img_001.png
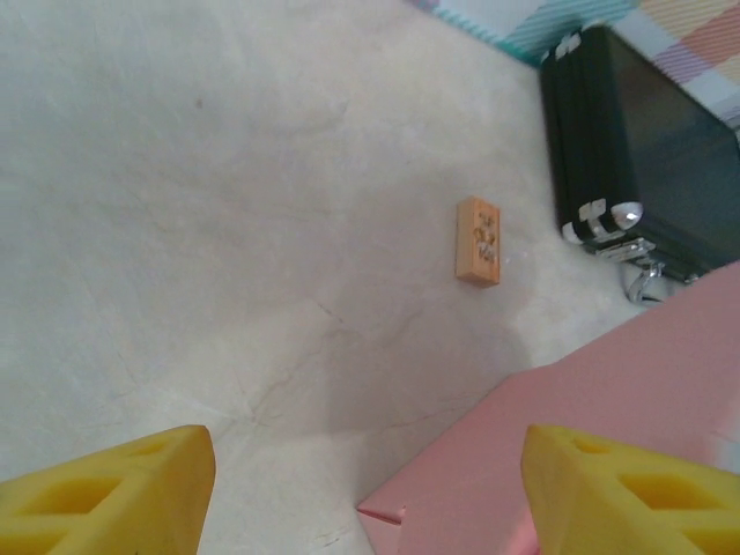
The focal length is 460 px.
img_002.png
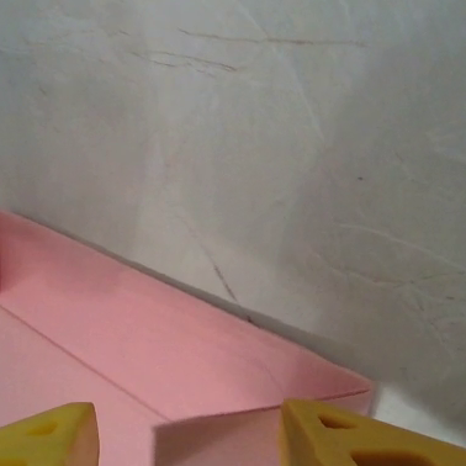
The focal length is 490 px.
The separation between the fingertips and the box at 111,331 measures 61 mm.
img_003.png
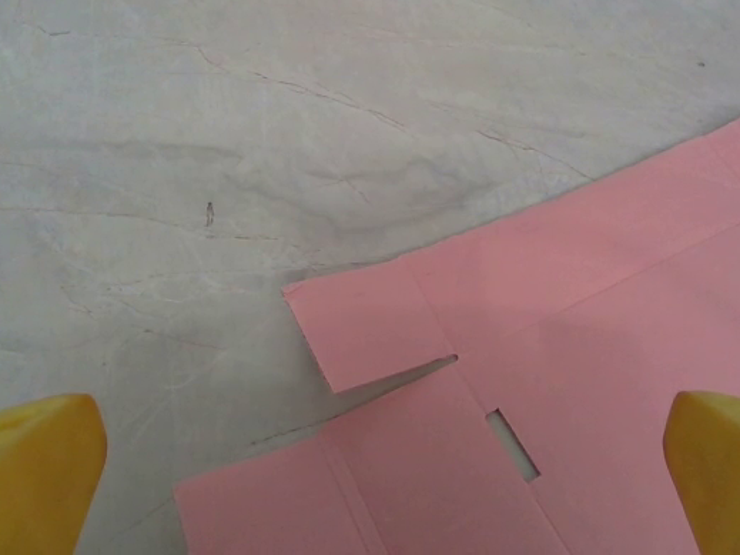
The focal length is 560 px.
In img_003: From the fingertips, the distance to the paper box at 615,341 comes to 112 mm.
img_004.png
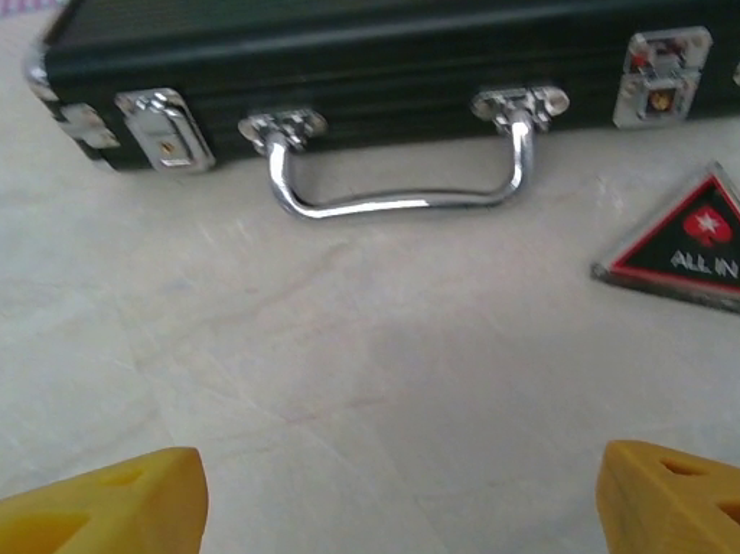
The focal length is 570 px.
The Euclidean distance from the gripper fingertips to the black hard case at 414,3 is 166 mm.
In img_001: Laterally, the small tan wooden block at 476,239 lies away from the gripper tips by 78 mm to the right.
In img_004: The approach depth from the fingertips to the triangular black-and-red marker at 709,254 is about 108 mm.
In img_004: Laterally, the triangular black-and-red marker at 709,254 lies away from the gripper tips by 107 mm to the right.
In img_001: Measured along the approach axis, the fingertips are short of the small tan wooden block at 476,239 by 224 mm.
